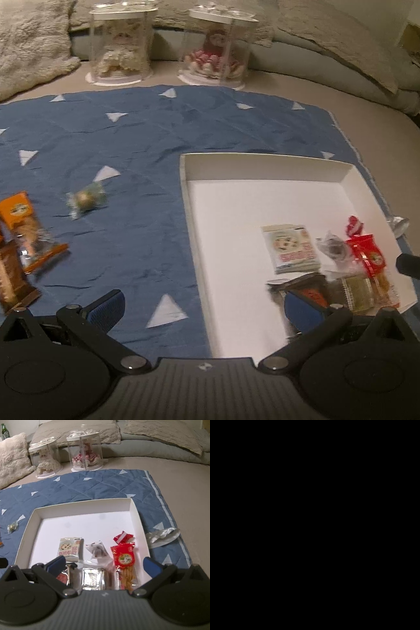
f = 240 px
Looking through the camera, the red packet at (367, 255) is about 12 in away.
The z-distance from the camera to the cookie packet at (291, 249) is 12 in.
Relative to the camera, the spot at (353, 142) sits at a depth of 23 in.
